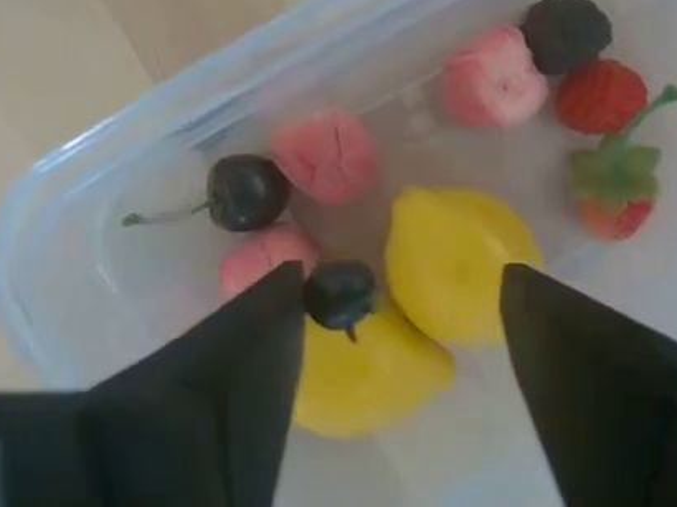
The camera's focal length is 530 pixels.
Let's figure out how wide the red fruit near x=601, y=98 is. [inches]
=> 1.0 inches
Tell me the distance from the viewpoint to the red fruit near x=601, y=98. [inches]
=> 6.1 inches
